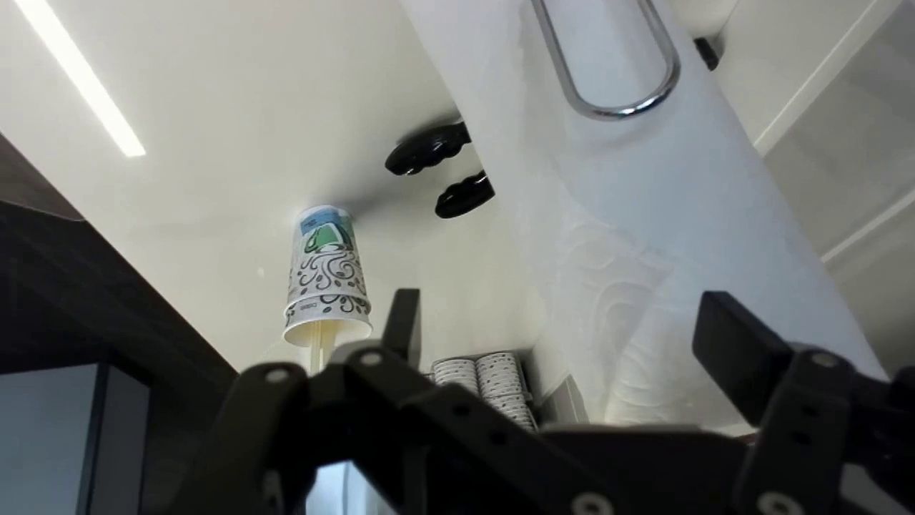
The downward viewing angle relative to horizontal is 27°.
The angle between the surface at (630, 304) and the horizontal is 79°.
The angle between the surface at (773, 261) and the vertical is 10°.
